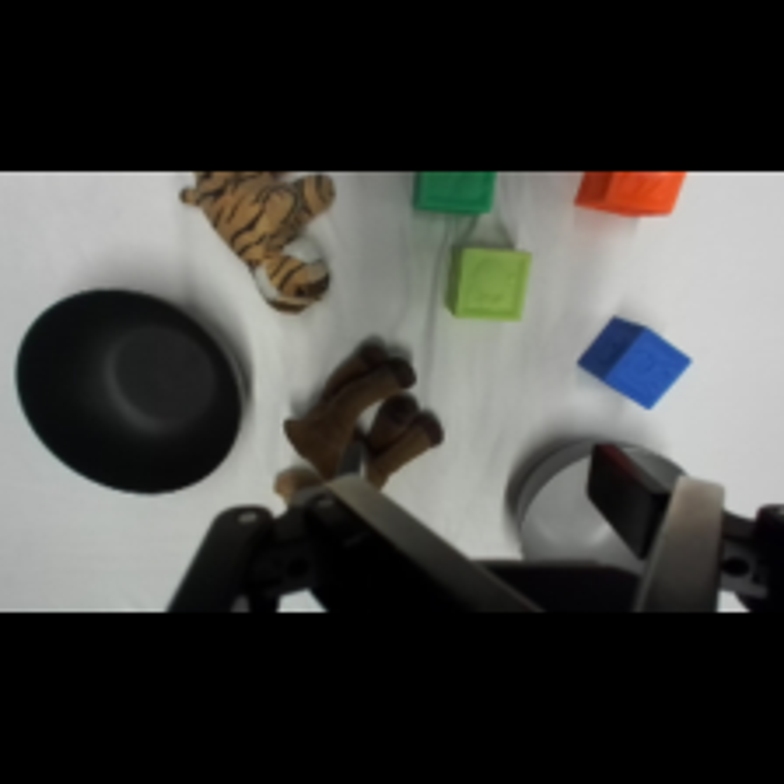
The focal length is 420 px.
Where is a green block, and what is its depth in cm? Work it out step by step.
Location: (484, 285)
Endpoints: (449, 280), (526, 287)
Apparent span = sqrt((526 - 449)**2 + (287 - 280)**2) = 77 px
Physical span ~ 6.3 cm
Distance = focal length * physical span / apparent span = 420 * 6.3 / 77 = 34.4 cm
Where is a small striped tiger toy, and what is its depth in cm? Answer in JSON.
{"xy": [260, 215], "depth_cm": 30.6}
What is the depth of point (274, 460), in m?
0.439
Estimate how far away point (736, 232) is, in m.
0.386
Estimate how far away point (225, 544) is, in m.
0.092
